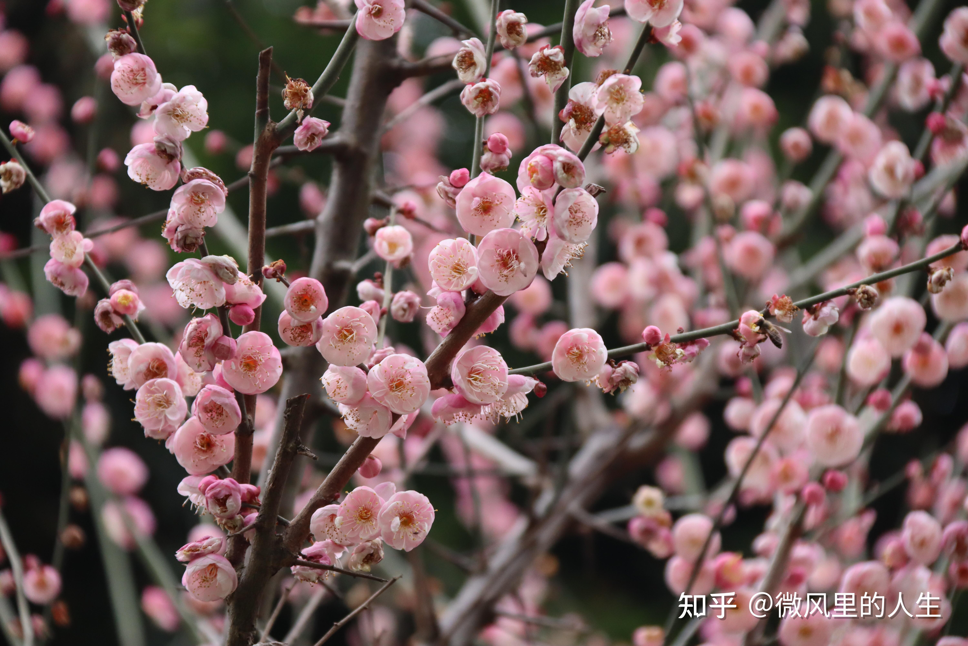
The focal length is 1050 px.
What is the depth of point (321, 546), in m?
0.398
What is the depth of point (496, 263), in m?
0.351
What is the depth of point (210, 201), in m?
0.373
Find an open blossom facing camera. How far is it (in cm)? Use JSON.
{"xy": [506, 261], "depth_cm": 35.1}
